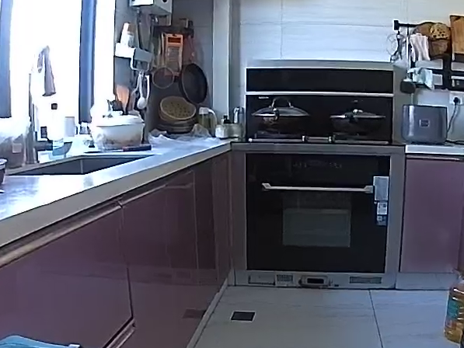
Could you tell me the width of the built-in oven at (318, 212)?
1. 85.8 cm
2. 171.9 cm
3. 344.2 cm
1. 85.8 cm
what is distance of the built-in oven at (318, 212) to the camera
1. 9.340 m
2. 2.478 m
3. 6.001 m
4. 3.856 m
2. 2.478 m
